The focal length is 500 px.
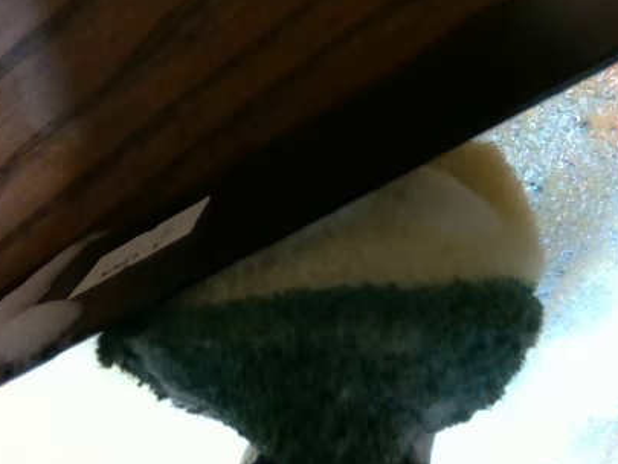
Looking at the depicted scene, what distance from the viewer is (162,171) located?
0.093 meters

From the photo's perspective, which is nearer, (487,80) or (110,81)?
(487,80)

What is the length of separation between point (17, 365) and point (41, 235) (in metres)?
0.044

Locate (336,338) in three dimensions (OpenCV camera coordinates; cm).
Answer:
(0.4, 1.6, 7.4)

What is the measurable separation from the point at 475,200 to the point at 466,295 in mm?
16

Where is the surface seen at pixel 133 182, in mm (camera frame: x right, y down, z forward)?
(-33, -9, 95)

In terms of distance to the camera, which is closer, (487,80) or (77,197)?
(487,80)

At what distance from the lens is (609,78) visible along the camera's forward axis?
2.91 inches

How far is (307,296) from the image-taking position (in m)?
0.075

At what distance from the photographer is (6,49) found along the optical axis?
8.1cm

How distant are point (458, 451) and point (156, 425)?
0.083 meters

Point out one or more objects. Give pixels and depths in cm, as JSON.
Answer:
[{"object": "green-and-cream sponge", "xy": [359, 341], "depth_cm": 7.3}]

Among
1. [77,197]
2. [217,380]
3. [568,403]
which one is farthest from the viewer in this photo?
[568,403]

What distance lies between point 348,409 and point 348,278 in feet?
0.062

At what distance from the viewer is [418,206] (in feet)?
0.256

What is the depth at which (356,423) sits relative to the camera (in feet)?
0.231

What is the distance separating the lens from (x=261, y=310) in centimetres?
7.5

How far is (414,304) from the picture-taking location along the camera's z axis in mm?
74
